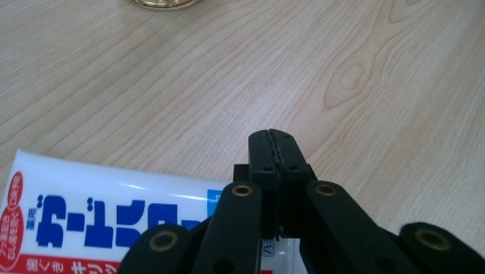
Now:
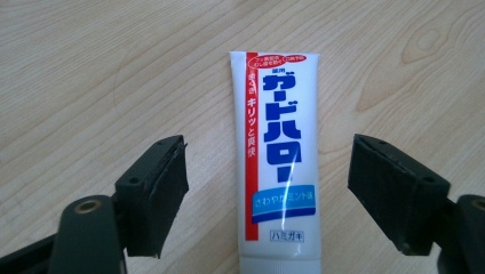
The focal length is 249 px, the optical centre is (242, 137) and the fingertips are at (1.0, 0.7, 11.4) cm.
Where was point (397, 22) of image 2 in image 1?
[315, 59]
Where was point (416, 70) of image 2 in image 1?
[342, 115]
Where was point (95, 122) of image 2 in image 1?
out of view
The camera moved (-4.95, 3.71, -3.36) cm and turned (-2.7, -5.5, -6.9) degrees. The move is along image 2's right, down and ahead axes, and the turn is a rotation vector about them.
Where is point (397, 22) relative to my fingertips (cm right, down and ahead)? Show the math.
In image 1: (315, 59)
Lens distortion: small
Corrected for the turn = (315, 59) rotated by (2.7, 5.5, 6.9) degrees = (353, 54)
Shift in x = 353 - 397 = -44 px
Pixels from centre = 353 - 242 = 111 px
Depth = (focal length * move right - pixels from centre * move ahead) / shift = (249 * (-4.95) - 111 * (-3.36)) / (-44) = (-1232.55 - (-372.96)) / (-44) = -859.59 / (-44) = 19.5 cm
Right of the camera ≈ 12.3 cm
Down from the camera ≈ -9.1 cm
From the fingertips = (right, down, depth) - fingertips = (12.3, -9.1, 19.5) - (1.0, 0.7, 11.4) = (11.3, -9.8, 8.1) cm
Would closing now pinch that exact spot? no
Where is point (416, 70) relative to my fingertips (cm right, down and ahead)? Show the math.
In image 1: (342, 115)
Lens distortion: small
Corrected for the turn = (342, 115) rotated by (2.7, 5.5, 6.9) degrees = (374, 116)
Shift in y = 116 - 70 = 46 px
Pixels from centre = 116 - 137 = -21 px
Depth = (focal length * move down - pixels from centre * move ahead) / shift = (249 * 3.71 - (-21) * (-3.36)) / 46 = (923.79 - 70.56) / 46 = 853.23 / 46 = 18.5 cm
Right of the camera ≈ 13.1 cm
Down from the camera ≈ -5.0 cm
From the fingertips = (right, down, depth) - fingertips = (13.1, -5.0, 18.5) - (1.0, 0.7, 11.4) = (12.1, -5.7, 7.1) cm
Would closing now pinch that exact spot? no
